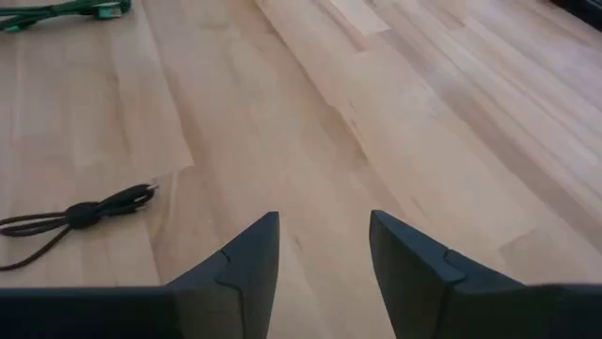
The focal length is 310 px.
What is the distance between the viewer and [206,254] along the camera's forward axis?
8.55 inches

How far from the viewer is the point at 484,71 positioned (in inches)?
13.35

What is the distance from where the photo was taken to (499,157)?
0.893 ft

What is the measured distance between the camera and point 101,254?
0.704 ft

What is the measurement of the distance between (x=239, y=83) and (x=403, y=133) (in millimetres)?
172

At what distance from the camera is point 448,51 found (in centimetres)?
35.7

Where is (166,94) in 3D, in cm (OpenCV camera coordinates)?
(-13.2, -7.7, 30.4)

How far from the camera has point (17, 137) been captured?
0.887 feet

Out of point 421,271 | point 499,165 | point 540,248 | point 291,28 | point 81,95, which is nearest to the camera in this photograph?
point 421,271

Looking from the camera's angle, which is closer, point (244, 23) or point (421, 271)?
point (421, 271)

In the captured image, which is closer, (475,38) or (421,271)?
(421,271)

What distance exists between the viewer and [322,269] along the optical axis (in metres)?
0.214

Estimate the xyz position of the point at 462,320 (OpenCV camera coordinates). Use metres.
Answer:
(0.031, 0.028, 0.058)

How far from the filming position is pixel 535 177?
10.30 inches

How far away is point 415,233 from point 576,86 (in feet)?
1.241

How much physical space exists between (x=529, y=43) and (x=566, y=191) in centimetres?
21.5

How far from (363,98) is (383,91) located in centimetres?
2.4

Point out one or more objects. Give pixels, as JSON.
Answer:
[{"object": "small bundled black cable", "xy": [71, 218]}]
